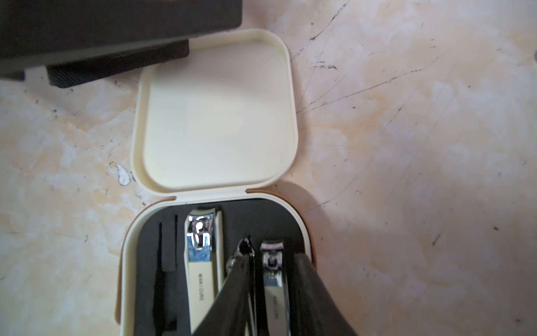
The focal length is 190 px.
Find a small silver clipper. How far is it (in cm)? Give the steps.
Location: (274, 290)
Edges: (264, 289), (286, 287)
Size in the image = sqrt((286 - 264)^2 + (289 - 287)^2) = 22 px
Physical size: about 1.2 cm
Distance from the camera = focal length * physical size / size in the image = 190 * 1.2 / 22 = 10.4 cm
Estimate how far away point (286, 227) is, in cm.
11.1
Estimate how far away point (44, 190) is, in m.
0.14
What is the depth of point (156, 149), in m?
0.14
